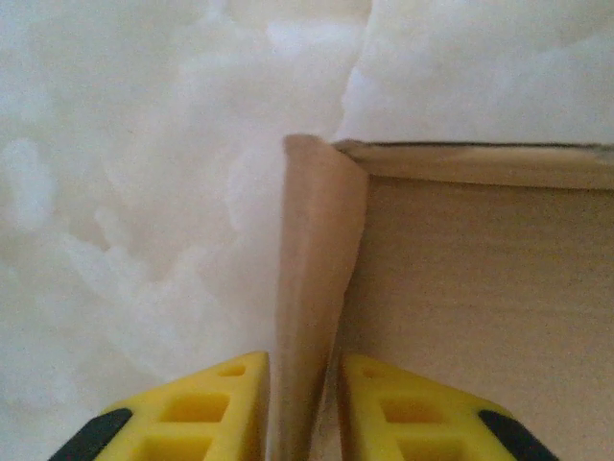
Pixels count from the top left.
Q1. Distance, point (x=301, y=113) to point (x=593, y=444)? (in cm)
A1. Estimated: 11.8 centimetres.

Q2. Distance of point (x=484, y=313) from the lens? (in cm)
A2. Somewhere near 10.0 centimetres.

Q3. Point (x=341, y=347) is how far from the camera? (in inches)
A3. 4.1 inches or so.

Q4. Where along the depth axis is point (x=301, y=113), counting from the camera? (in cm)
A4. About 10.1 centimetres.

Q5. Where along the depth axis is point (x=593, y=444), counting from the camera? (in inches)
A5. Looks like 4.0 inches.

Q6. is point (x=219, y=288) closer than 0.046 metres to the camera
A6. Nope.

